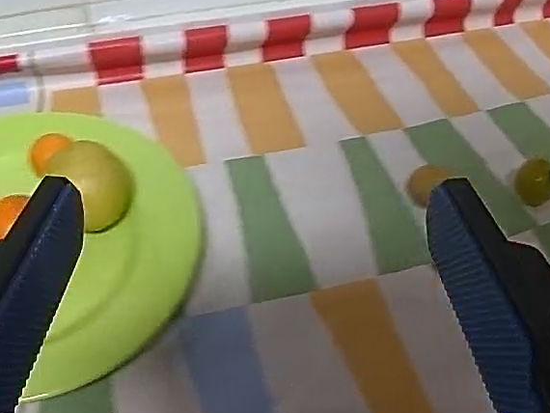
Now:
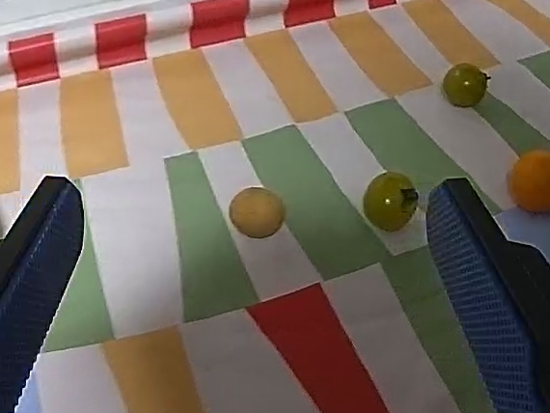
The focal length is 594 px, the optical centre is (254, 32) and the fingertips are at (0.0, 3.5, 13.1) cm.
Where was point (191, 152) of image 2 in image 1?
[360, 138]
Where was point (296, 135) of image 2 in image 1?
[448, 127]
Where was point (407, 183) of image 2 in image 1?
out of view
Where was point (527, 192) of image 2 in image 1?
out of view
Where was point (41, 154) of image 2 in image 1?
[220, 134]
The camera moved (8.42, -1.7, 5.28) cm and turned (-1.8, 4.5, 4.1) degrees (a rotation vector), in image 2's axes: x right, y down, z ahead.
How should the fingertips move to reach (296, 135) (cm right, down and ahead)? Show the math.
Match in image 1: (448, 127)
Lens distortion: too large to triangulate
Estimated depth ≈ 36.1 cm
Right of the camera = (x - centre x) * depth / focal length = (296 - 254) * 36.1 / 594 = 2.6 cm
Down from the camera = (y - centre y) * depth / focal length = (135 - 32) * 36.1 / 594 = 6.3 cm
Offset = (right, down, depth) - fingertips = (2.6, 6.3, 36.1) - (0.0, 3.5, 13.1) = (2.6, 2.8, 23.0) cm
Between the fingers? no
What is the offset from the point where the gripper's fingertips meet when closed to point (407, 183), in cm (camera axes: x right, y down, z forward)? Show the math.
Match in image 1: out of view, so can't triangulate
Estimated depth ≈ 28.9 cm
Right of the camera ≈ 7.8 cm
Down from the camera ≈ 7.7 cm
Offset = (right, down, depth) - fingertips = (7.8, 7.7, 28.9) - (0.0, 3.5, 13.1) = (7.8, 4.2, 15.8) cm
Between the fingers? no
